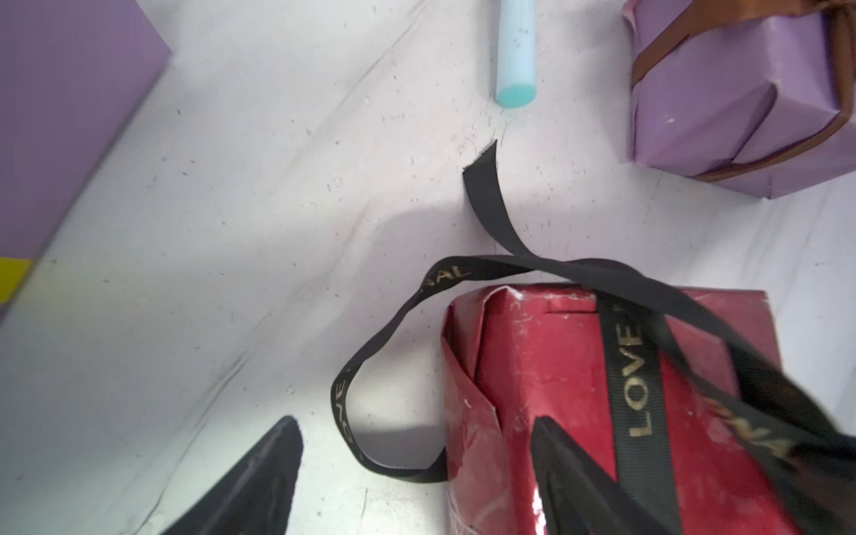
### what's the in-plane offset to the pale blue cylindrical handle from the tool tip's line
Use centimeters.
right 6.1, up 11.3

### From what the wrist cam shows, up or down to be dead-on the small lilac box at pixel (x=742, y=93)?
up

### Check: the small lilac box lies to the left of the end effector? Answer yes or no.
no

### How far should the end effector advance along its axis to be level with the pale blue cylindrical handle, in centimeters?
16.4

